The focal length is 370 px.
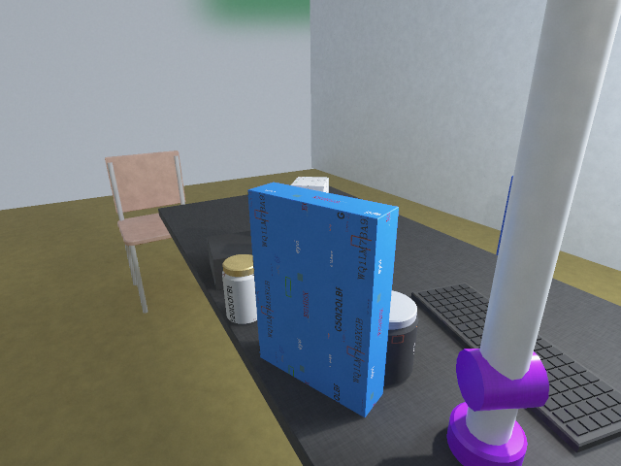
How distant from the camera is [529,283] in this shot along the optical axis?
1.095ft

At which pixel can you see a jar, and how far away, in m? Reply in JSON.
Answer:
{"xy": [240, 289], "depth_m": 0.638}

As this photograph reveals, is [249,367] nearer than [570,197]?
No

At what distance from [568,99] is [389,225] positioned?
0.627 feet

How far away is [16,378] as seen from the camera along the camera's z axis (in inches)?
66.83

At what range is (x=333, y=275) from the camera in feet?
1.44

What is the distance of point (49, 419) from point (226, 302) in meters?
1.37

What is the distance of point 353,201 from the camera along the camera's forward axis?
1.427ft

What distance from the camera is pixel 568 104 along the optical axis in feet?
0.91

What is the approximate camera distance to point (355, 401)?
1.588 feet

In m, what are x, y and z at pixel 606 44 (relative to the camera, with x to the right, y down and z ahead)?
(0.211, -0.135, 0.264)

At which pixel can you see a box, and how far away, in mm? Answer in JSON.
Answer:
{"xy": [324, 288], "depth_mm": 456}

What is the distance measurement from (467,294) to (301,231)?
1.463 feet

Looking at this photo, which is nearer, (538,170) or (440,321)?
(538,170)

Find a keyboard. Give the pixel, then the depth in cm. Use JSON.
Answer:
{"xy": [571, 384], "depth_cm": 51.1}

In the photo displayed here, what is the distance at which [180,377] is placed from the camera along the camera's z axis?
169.4cm

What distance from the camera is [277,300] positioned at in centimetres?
52.0

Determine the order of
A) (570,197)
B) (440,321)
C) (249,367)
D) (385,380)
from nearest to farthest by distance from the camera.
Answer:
1. (570,197)
2. (385,380)
3. (249,367)
4. (440,321)

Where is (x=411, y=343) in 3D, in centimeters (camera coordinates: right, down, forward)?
(14.1, 15.4, 51.6)

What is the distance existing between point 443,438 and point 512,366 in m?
0.15
